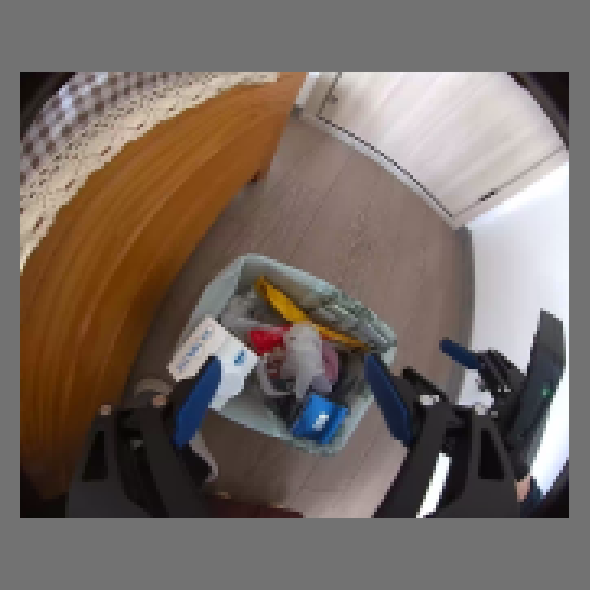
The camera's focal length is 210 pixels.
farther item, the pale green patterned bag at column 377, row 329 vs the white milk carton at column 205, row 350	The pale green patterned bag
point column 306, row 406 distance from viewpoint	9 in
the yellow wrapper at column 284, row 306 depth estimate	12 in
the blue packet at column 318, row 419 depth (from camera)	9 in
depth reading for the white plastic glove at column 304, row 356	11 in
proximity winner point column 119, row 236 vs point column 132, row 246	Point column 119, row 236
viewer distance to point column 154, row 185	6 in
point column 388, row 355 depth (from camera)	11 in
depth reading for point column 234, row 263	10 in
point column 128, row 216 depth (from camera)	5 in
